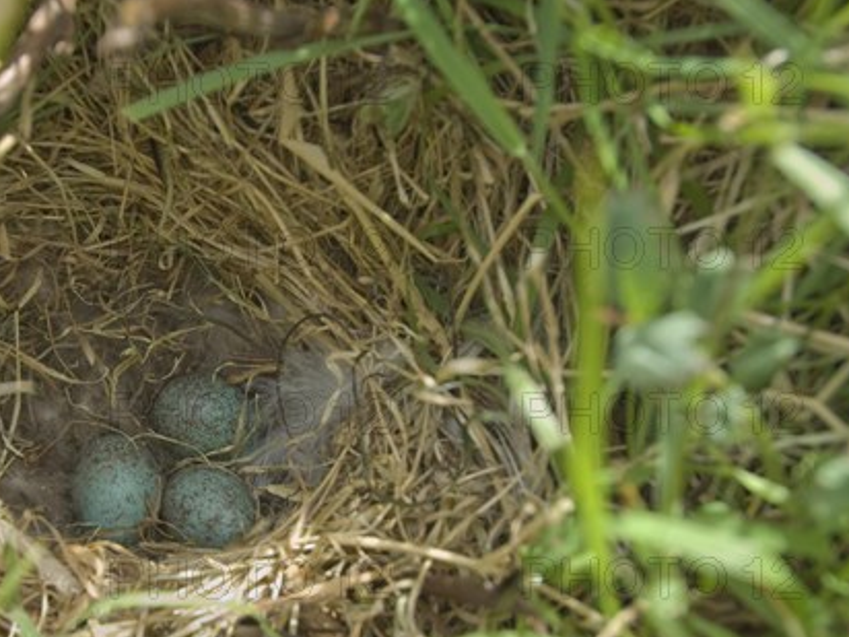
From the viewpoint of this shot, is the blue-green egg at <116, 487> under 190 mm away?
Nope

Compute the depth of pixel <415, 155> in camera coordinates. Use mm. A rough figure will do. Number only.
337

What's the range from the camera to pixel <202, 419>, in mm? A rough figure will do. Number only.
371

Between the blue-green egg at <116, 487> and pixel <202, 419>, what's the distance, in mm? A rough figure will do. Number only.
25

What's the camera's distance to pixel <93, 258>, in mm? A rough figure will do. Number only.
374

